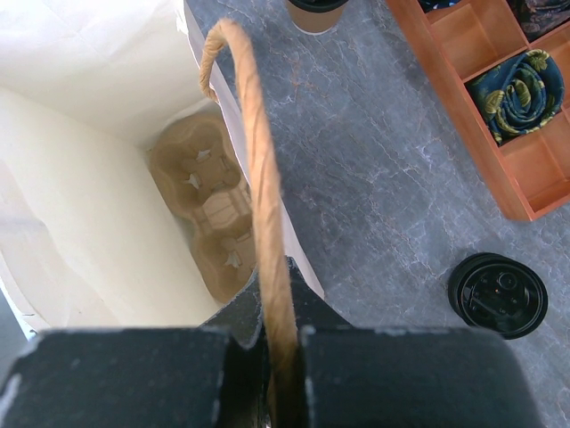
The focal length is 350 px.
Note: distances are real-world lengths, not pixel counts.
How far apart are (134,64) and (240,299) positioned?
222 millimetres

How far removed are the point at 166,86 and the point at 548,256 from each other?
48.3cm

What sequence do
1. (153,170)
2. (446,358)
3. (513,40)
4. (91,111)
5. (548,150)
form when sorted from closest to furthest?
1. (446,358)
2. (91,111)
3. (153,170)
4. (513,40)
5. (548,150)

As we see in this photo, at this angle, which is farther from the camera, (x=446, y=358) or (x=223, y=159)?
(x=223, y=159)

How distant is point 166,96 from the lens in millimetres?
313

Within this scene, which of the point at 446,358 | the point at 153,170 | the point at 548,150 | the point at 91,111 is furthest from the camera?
the point at 548,150

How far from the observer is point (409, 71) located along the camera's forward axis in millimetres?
428

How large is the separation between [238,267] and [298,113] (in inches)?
7.95

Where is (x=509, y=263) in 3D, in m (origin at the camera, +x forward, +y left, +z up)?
(0.378, -0.248, -0.053)

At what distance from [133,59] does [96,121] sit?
0.076m

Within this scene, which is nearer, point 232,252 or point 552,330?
point 232,252

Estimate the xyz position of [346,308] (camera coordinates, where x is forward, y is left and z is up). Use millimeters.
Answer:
(439, -79, -118)

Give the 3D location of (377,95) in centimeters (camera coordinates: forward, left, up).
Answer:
(43.0, -11.6, 14.7)

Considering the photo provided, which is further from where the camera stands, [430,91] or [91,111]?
[430,91]

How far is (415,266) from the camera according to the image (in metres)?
0.436

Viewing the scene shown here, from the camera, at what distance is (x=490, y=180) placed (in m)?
0.419

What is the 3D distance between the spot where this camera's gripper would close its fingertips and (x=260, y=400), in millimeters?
89

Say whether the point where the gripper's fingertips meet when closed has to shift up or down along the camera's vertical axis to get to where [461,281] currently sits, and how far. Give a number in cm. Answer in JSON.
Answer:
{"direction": "down", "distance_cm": 5.4}

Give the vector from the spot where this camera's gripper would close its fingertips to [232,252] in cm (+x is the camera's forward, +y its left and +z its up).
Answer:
(23.6, 5.4, -2.1)

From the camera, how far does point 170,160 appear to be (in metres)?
0.375

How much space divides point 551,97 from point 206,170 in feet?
1.256

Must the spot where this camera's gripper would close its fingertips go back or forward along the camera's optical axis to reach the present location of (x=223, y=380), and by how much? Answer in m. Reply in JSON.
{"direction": "back", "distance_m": 0.114}

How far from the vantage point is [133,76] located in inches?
10.26

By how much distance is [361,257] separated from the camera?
1.432 ft

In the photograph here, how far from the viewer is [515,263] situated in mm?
376

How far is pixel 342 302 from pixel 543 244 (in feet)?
0.865

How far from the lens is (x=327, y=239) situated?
43.6 cm
